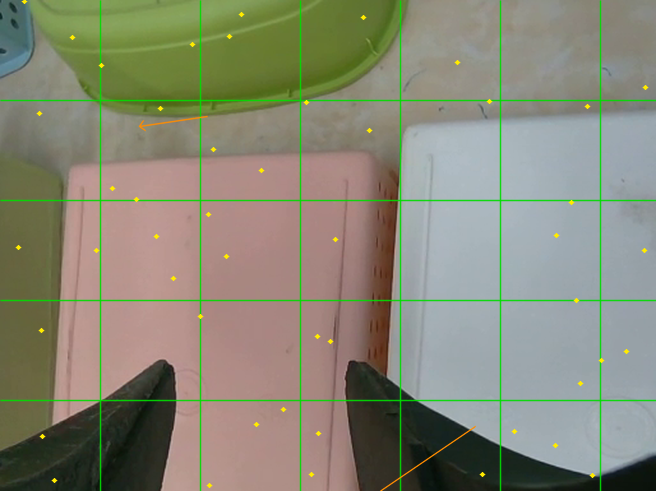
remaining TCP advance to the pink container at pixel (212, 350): 3 in
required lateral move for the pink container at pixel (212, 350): left
